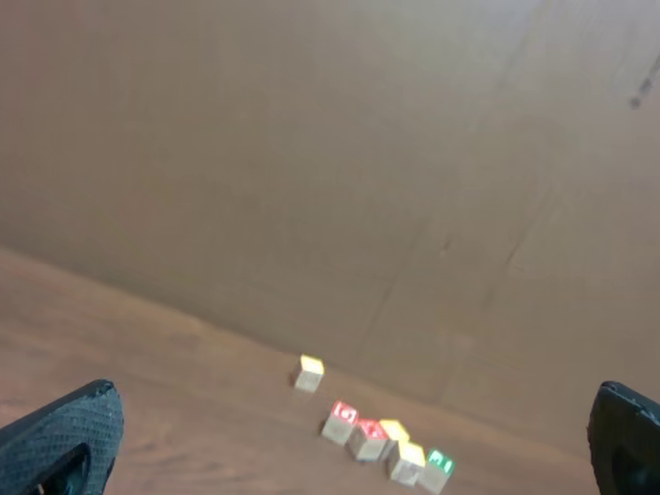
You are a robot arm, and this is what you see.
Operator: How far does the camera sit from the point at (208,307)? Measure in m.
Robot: 0.646 metres.
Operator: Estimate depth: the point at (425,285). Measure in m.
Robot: It's about 0.646 metres away.
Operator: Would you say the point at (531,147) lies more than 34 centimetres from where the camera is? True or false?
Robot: true
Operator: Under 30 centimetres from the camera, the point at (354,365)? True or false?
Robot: false
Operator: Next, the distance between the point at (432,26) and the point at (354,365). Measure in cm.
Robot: It comes to 48.1 centimetres.
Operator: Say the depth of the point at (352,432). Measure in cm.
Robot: Roughly 49.6 centimetres from the viewpoint.
